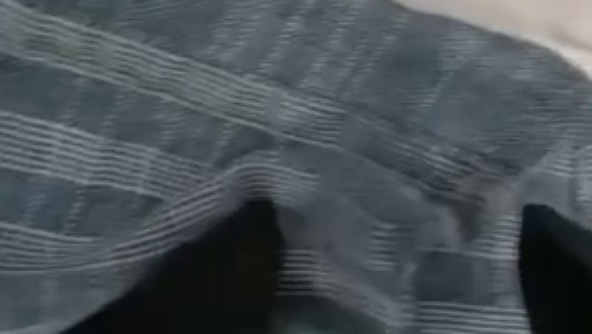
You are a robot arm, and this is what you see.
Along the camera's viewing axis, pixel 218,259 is 10 cm out.
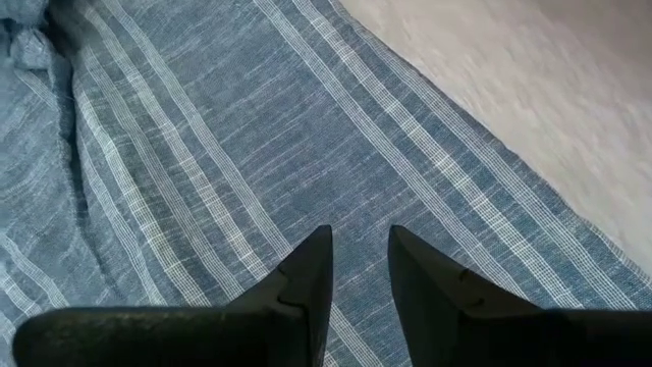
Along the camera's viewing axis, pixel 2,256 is 19 cm out.
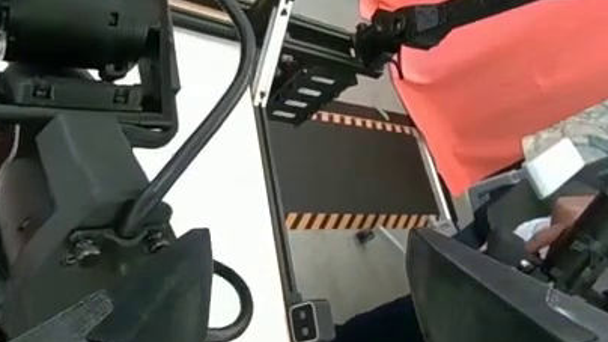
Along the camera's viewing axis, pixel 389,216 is 206 cm out.
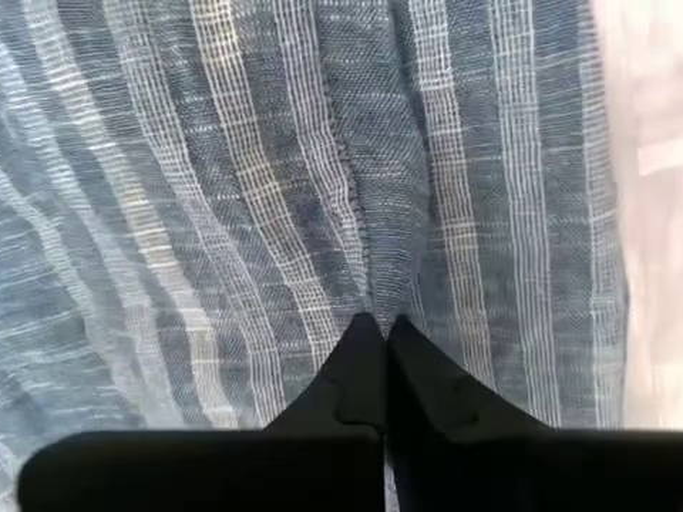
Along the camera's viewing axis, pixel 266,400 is 15 cm out.
